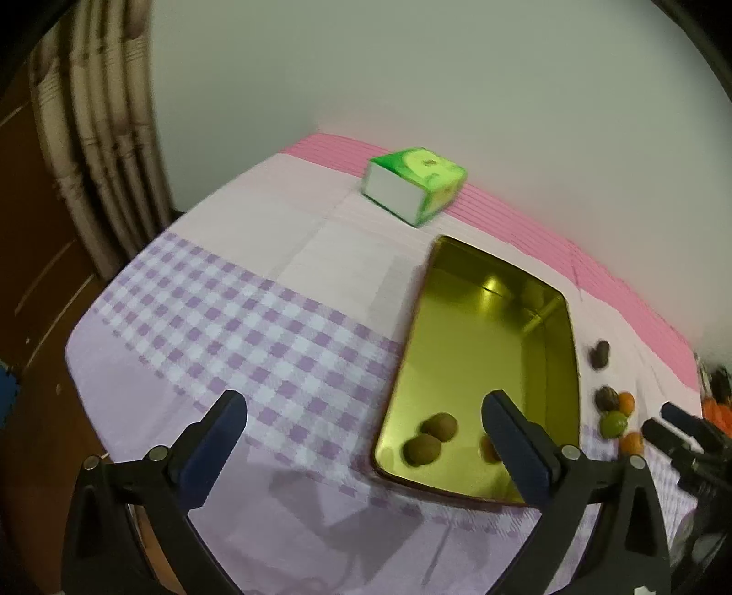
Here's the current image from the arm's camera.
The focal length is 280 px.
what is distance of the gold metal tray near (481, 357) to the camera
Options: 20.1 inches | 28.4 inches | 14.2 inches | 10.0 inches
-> 10.0 inches
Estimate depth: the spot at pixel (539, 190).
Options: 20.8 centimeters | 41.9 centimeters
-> 41.9 centimeters
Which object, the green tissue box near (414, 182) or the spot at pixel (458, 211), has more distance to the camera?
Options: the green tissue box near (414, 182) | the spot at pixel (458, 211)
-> the spot at pixel (458, 211)
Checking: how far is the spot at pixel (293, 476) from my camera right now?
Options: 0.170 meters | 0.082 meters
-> 0.170 meters
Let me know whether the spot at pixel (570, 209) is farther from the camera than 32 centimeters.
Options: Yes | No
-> Yes
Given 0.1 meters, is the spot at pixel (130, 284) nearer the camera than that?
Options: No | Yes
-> No
